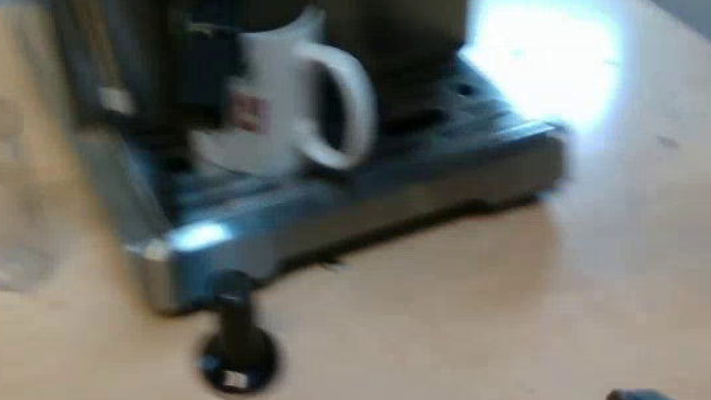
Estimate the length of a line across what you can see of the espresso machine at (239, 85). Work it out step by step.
Real size ≈ 30.8 cm
Endpoints: (72, 141), (468, 10)
Apparent size = √((468 - 72)² + (141 - 10)²) = 417 px
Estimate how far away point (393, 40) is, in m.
0.593
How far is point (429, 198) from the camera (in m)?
0.530
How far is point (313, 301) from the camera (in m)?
0.505
